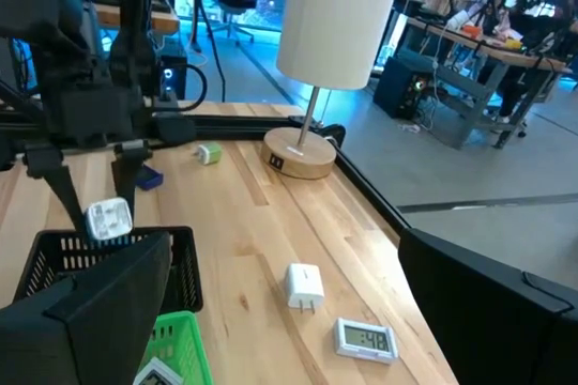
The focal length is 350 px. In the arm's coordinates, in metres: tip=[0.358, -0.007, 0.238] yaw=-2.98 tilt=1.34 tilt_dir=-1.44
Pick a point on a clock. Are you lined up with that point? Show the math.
Clock: at (364, 341)
Spot straight below the gripper: below the image
Error right in the image ~ 0.129 m
Error up in the image ~ 0.134 m
Image right, in the arm's axes = (cos(yaw), sin(yaw)) = (cos(-2.98), sin(-2.98)) = (-0.987, -0.161)
Image up, in the arm's axes = (-sin(yaw), cos(yaw)) = (0.161, -0.987)
Move = error right * image right + error up * image up = 0.129 * (-0.987, -0.161) + 0.134 * (0.161, -0.987) = (-0.106, -0.153) m
Target = tip + move = (0.358, -0.007) + (-0.106, -0.153) = (0.252, -0.160) m
Length of the move = sqrt((-0.106)**2 + (-0.153)**2) = 0.186 m
Lined up (within 0.02 m)? 0.186 >= 0.02, so no
